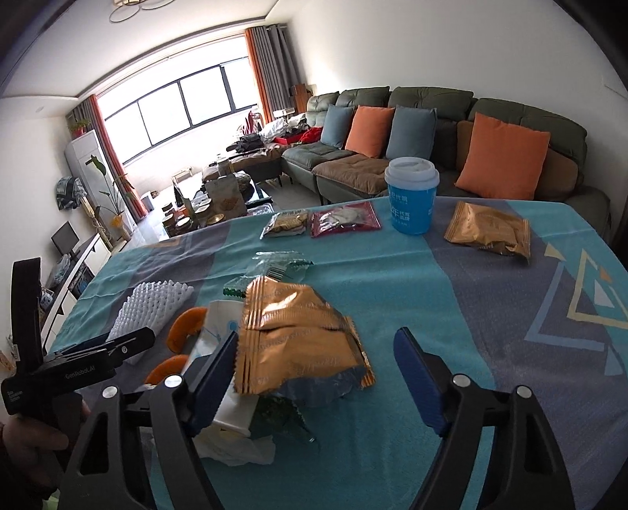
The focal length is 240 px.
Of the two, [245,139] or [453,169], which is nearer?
[453,169]

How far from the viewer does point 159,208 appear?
10.441 feet

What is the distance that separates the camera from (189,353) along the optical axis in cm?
18.9

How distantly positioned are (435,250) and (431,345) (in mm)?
114

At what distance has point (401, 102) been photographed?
132.0cm

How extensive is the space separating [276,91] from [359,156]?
8.096ft

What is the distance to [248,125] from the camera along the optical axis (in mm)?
3133

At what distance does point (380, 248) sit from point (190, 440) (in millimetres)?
237

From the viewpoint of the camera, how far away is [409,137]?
1.16 m

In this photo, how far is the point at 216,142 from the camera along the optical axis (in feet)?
13.60

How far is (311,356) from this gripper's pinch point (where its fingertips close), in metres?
0.01

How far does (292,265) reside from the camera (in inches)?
8.81

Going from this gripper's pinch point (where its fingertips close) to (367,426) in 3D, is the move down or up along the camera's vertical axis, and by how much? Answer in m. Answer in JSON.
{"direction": "down", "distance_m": 0.060}

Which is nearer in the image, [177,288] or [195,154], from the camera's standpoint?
[177,288]

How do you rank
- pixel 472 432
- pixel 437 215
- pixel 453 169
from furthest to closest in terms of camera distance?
pixel 453 169, pixel 437 215, pixel 472 432

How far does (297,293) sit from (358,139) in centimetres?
179.0

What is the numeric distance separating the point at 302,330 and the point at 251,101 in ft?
17.67

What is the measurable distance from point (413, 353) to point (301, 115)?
3298mm

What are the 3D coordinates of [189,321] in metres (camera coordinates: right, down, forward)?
(-0.114, 0.045, 0.194)

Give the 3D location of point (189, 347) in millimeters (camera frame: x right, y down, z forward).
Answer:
(-118, 70, 195)

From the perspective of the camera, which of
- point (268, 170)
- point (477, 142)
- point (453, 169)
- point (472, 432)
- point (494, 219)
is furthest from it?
point (268, 170)

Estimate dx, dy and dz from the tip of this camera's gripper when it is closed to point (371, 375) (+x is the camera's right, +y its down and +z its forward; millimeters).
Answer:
(36, 33, 19)

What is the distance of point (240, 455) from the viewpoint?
10.3 cm

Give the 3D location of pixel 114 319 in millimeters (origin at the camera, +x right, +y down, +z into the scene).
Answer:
(-277, 65, 240)

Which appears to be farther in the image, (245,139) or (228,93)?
(228,93)

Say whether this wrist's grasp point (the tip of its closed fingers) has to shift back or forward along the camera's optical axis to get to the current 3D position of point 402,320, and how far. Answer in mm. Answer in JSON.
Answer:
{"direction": "forward", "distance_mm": 50}

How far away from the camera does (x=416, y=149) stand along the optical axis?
3.793ft
